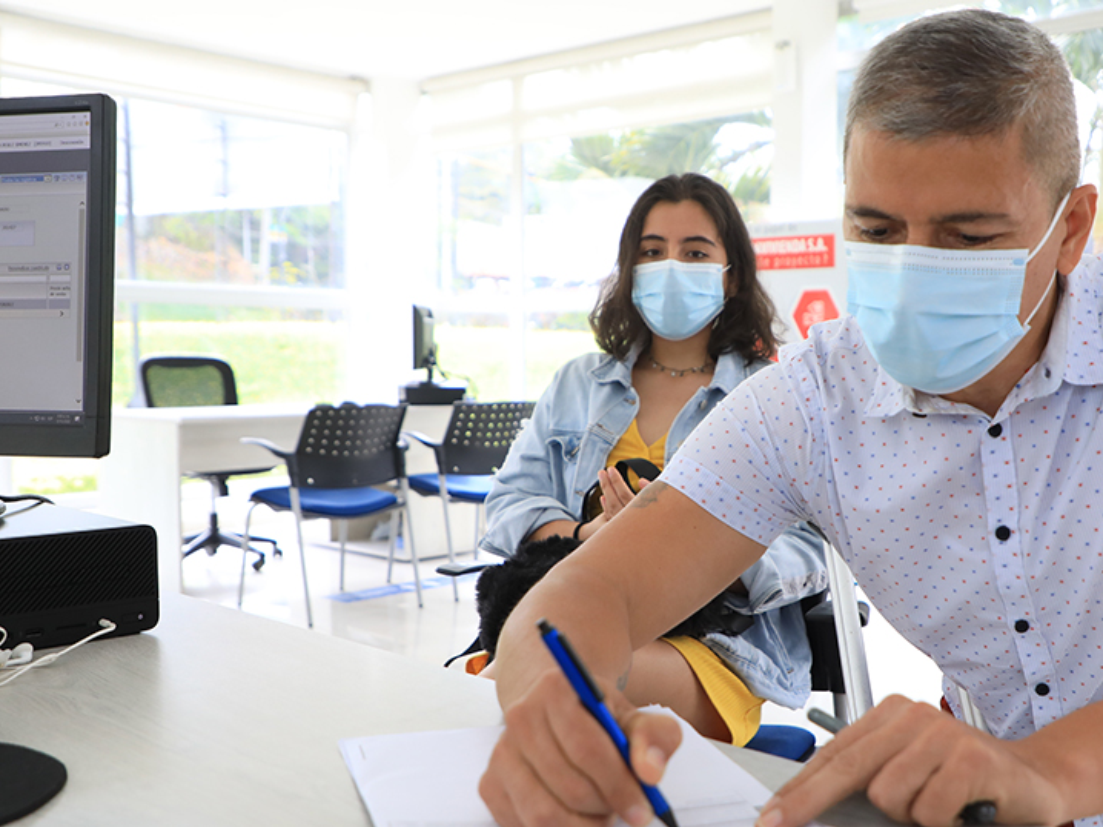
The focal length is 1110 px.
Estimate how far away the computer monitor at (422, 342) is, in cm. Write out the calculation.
Opposite edges: (424, 306), (424, 369)
True span ≈ 32.4 cm
Span in pixels = 369 − 306 = 63 px
Distance = focal length × true span ÷ span in pixels = 1110 × 32.4 ÷ 63 = 570.9 cm
